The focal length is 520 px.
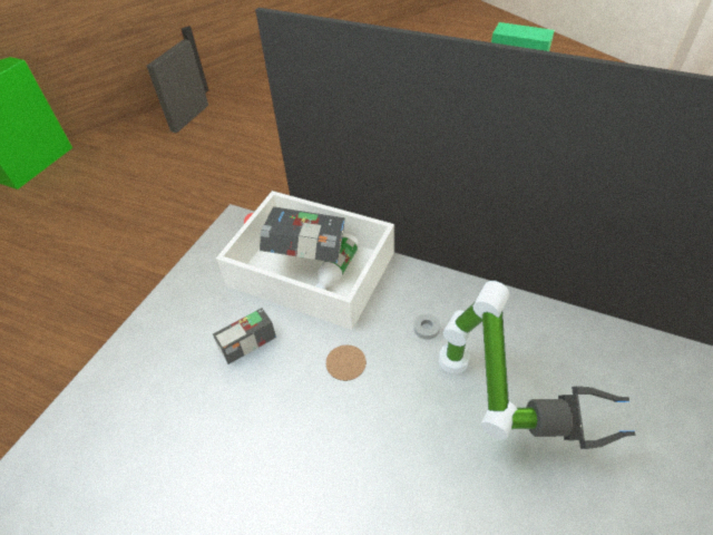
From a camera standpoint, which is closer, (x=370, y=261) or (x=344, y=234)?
(x=370, y=261)

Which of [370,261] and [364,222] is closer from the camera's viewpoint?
[370,261]

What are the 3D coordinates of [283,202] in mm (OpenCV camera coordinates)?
(-223, -199, 1574)

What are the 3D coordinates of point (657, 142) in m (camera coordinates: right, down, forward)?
(0.788, -0.328, 1.347)

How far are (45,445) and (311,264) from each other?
2.612 feet

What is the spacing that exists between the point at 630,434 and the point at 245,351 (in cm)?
89.4

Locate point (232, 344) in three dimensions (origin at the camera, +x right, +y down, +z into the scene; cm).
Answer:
(-30.8, 19.2, 127.6)

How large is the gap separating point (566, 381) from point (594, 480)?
234mm

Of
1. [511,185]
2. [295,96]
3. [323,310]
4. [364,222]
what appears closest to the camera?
[323,310]

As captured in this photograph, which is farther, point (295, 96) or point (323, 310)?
point (295, 96)

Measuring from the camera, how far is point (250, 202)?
279.2 centimetres

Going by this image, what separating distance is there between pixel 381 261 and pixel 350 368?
32.3 centimetres

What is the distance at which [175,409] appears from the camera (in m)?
1.241

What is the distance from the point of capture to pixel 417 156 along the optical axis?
171.1cm

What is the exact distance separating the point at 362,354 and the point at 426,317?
0.652ft

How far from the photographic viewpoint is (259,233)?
1.552 m

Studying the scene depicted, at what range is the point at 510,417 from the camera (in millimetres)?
1020

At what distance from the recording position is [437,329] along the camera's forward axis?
52.62 inches

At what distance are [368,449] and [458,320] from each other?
0.353m

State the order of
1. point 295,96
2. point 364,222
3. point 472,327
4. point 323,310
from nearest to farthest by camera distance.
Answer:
point 472,327 < point 323,310 < point 364,222 < point 295,96

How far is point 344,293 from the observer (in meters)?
1.449

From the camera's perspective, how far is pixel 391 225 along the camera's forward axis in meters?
1.455

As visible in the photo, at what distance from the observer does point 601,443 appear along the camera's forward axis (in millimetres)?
1037
